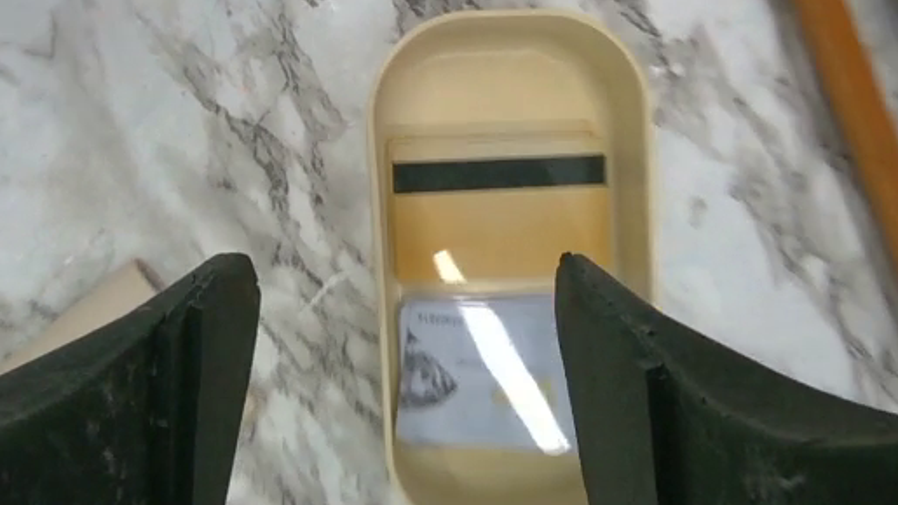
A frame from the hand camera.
Need to move the gripper away from the credit cards seen at (499, 220) — which way sideways should it go?
=> left
If you start at the oval tray seen at (508, 28) and move toward the credit cards seen at (499, 220) in the picture, do you go down or up?
=> down
fingertips to the right of the oval tray seen at (508, 28)?
=> No
